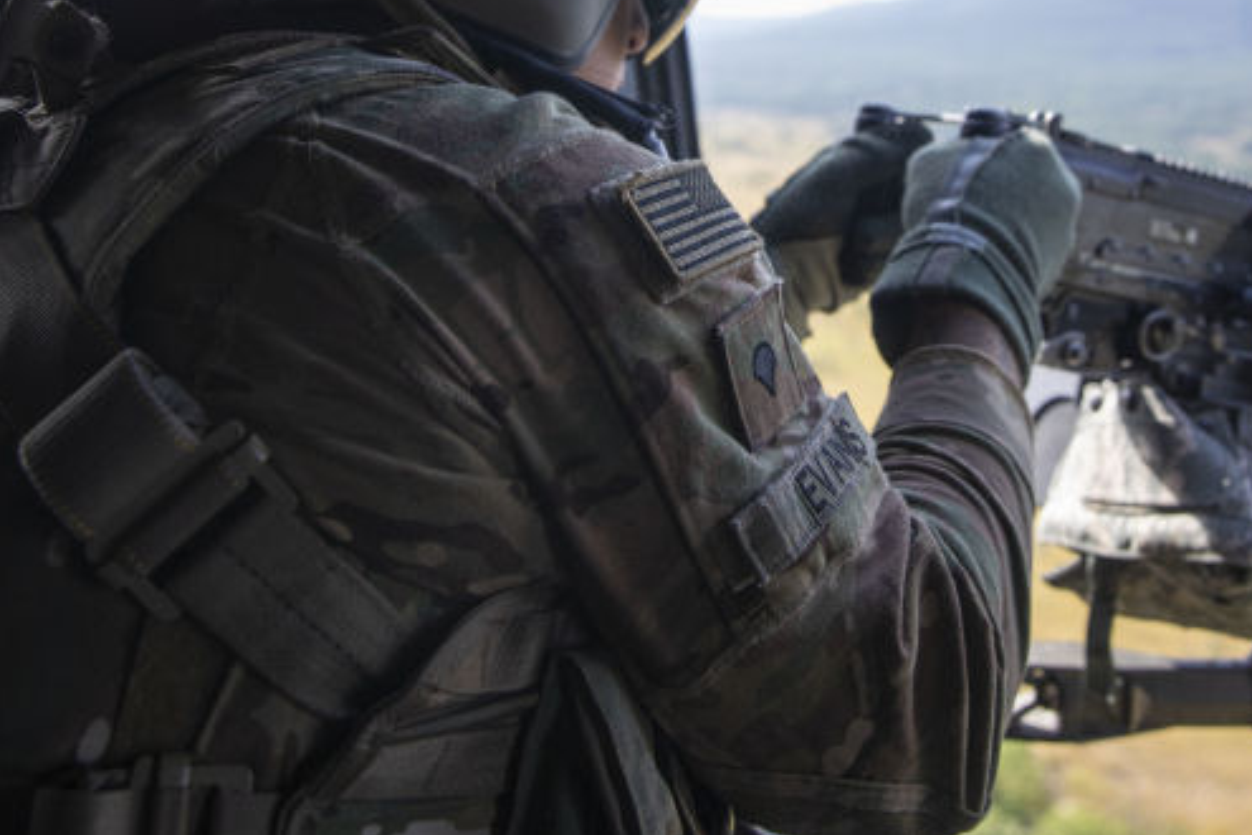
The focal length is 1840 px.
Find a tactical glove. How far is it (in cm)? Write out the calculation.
Location: (980, 236)
Endpoints: (889, 360), (1048, 140)
Size in pixels = sqrt((1048 - 889)**2 + (360 - 140)**2) = 271 px
True size ~ 18.9 cm
Depth = focal length * true size / size in pixels = 1840 * 18.9 / 271 = 128.3 cm
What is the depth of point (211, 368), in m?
0.874
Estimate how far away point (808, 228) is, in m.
1.486
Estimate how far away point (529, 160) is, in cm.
91.3
